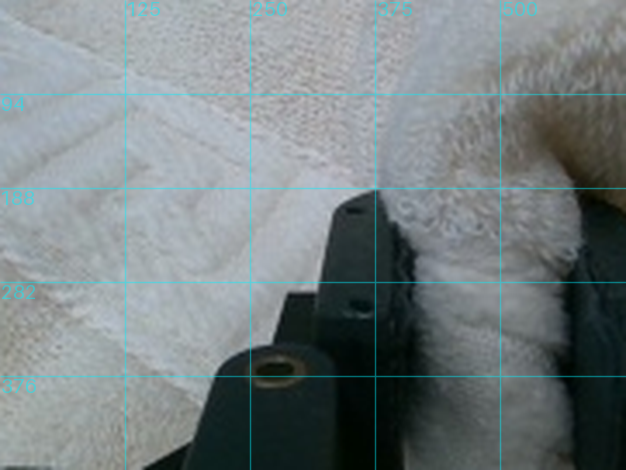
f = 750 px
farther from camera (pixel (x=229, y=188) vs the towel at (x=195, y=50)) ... the towel at (x=195, y=50)
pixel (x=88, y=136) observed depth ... 12.2 cm
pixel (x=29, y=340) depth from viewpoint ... 9.9 cm
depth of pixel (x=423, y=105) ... 8.5 cm
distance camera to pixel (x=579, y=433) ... 7.8 cm
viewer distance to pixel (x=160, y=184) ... 10.8 cm
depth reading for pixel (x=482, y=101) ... 8.0 cm
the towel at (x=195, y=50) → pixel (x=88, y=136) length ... 2.2 cm
